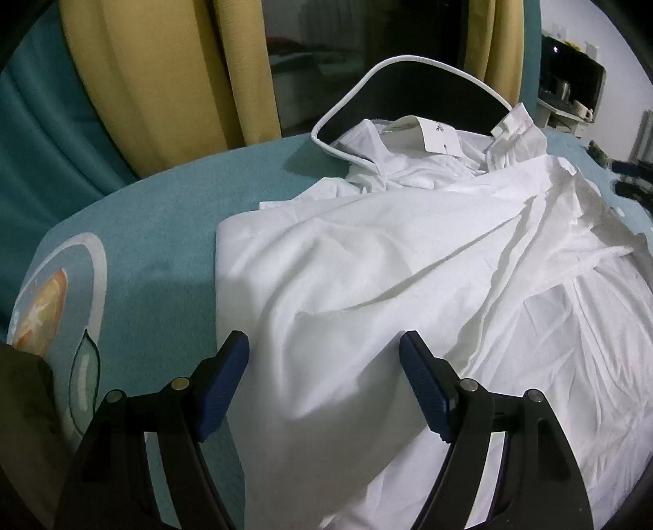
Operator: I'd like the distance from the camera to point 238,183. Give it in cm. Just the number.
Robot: 22.5
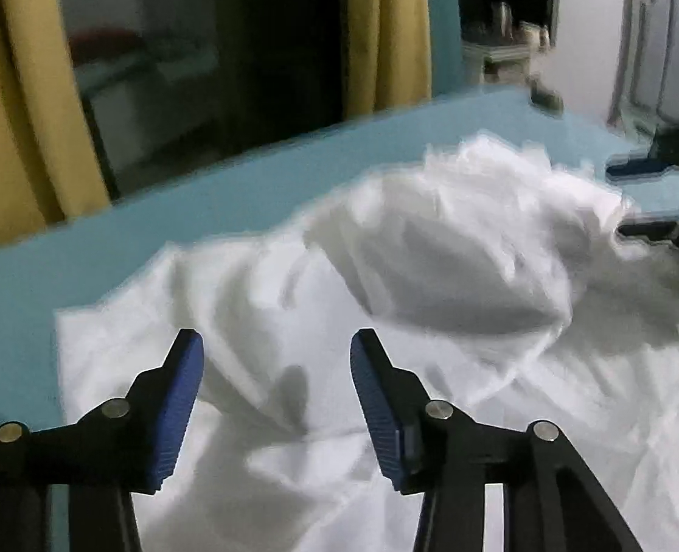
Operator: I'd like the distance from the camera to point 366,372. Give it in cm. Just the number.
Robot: 10.3
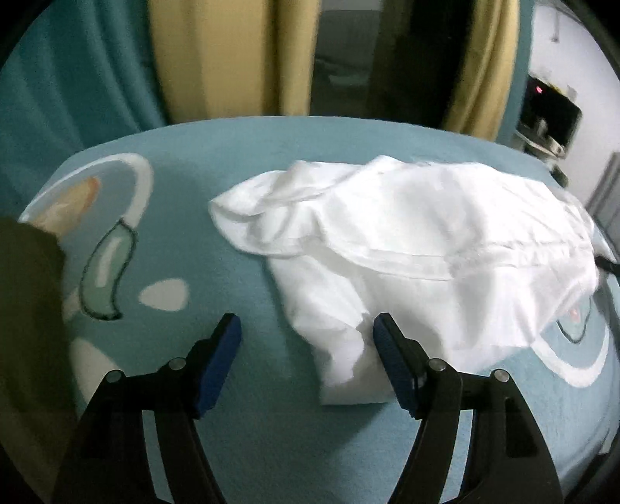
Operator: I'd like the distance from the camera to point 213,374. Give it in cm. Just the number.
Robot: 7.5
